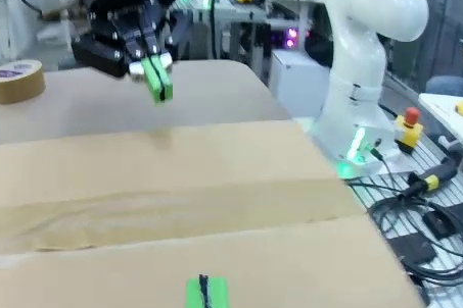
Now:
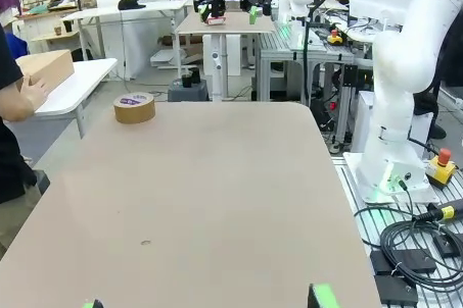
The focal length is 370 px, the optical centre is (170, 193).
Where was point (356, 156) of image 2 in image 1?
[303, 122]
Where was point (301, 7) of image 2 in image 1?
out of view
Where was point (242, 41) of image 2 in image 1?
hidden
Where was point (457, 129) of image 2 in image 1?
hidden
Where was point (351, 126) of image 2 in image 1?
hidden
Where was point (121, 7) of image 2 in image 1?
out of view
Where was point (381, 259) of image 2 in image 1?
hidden
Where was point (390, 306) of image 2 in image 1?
out of view
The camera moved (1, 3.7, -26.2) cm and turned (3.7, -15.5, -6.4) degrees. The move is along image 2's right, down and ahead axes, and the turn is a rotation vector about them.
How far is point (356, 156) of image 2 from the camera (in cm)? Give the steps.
Match in image 1: (303, 122)
Lens distortion: too large to triangulate
Estimated depth ≈ 100.1 cm
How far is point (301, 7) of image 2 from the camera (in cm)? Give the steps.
Match in image 1: out of view, so can't triangulate
Estimated depth ≈ 200.7 cm
